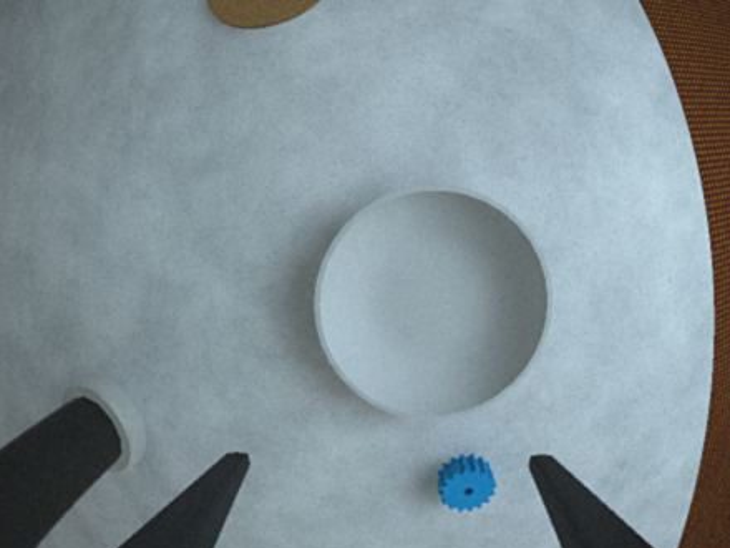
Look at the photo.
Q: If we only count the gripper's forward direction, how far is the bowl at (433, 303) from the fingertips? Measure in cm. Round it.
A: ~12cm
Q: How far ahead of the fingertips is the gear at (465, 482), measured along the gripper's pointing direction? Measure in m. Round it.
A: ~0.10m
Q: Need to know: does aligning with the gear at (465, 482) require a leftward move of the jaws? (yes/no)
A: No
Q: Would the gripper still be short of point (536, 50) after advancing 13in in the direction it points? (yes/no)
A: No
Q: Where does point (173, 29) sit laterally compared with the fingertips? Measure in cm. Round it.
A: Left 15cm
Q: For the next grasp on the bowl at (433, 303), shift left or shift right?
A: Right
